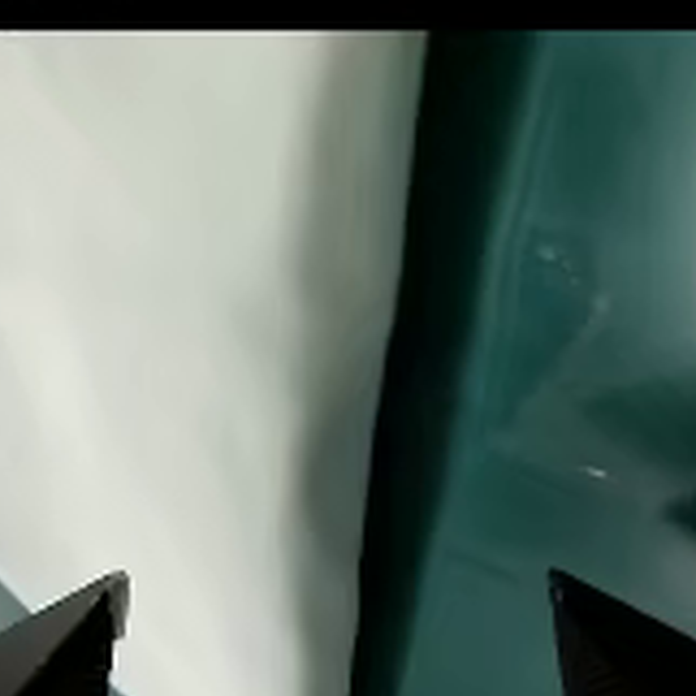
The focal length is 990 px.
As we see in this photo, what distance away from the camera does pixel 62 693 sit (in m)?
0.13

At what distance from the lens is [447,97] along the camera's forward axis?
0.16 metres

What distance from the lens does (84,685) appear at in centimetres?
14.3

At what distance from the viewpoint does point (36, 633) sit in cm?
13.2

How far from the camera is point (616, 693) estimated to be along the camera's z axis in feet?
0.48

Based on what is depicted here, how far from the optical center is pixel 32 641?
12.9 cm

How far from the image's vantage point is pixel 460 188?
6.32 inches

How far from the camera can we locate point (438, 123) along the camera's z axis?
0.518 feet

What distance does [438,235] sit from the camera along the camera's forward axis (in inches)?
6.56
